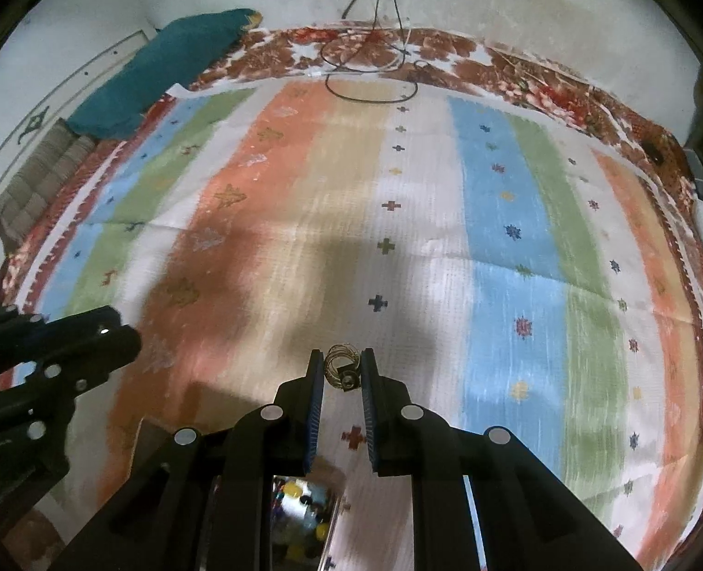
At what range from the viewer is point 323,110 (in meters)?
0.394

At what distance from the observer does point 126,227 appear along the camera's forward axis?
0.972 ft

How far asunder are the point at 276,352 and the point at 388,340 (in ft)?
0.305

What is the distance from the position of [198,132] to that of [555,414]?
2.061 ft

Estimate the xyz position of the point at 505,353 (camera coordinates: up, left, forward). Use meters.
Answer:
(-0.058, -0.134, 0.216)

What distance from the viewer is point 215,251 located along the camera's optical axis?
0.886ft

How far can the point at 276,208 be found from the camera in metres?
0.296

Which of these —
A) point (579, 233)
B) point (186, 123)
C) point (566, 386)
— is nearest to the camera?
point (566, 386)

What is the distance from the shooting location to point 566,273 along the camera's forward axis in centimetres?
25.1

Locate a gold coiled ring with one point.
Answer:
[342,362]

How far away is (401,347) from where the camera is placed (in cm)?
22.4

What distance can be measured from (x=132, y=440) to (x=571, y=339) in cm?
43.1

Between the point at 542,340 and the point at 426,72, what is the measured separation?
0.590 m

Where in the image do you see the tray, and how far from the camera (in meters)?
[327, 534], 0.142 meters

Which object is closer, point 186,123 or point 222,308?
point 222,308

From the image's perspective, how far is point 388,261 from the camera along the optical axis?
259 millimetres

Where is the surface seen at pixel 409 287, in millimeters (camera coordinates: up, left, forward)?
(-2, -51, 247)

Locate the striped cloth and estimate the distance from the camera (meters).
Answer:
(509, 231), 0.278 meters

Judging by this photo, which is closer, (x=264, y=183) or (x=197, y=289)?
(x=197, y=289)

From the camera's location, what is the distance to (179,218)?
0.293 m
